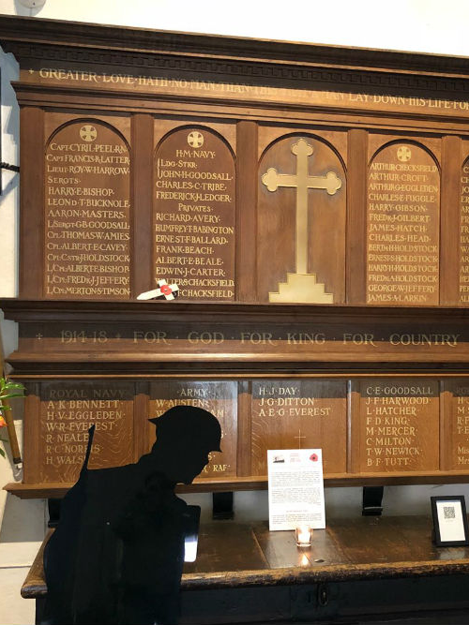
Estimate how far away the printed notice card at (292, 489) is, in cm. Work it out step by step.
Opposite edges: (294, 449), (294, 530)
True size ≈ 34.0 cm
Size in pixels = 530 - 449 = 81 px
Focal length ≈ 690 px
Depth = focal length · true size / size in pixels = 690 · 34.0 / 81 = 289.6 cm
